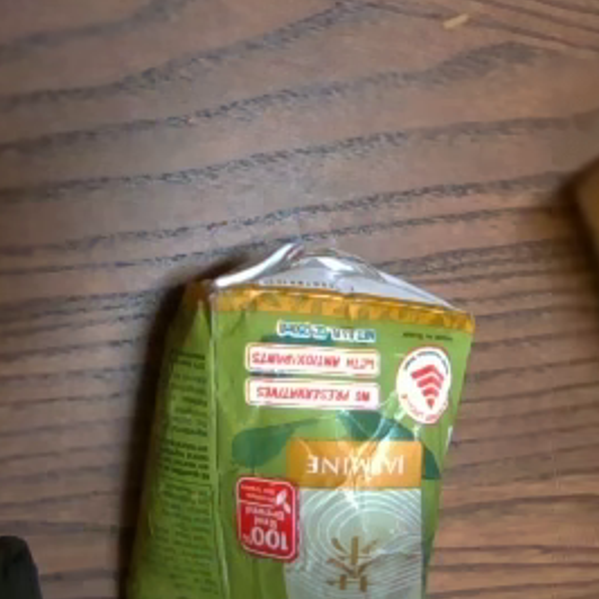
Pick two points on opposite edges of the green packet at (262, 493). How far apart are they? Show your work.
Physical span ≈ 5.6 cm
Endpoints: (148, 475), (435, 520)
Span in pixels = sqrt((435 - 148)^2 + (520 - 475)^2) = 291 px
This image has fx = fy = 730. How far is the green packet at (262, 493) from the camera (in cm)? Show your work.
Depth = focal length * physical span / span in pixels = 730 * 5.6 / 291 = 14.0 cm
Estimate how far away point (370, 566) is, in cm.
13.3
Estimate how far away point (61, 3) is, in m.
0.152
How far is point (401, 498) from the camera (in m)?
0.135
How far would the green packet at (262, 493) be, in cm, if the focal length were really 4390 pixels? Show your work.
Depth = focal length * physical span / span in pixels = 4390 * 5.6 / 291 = 84.5 cm
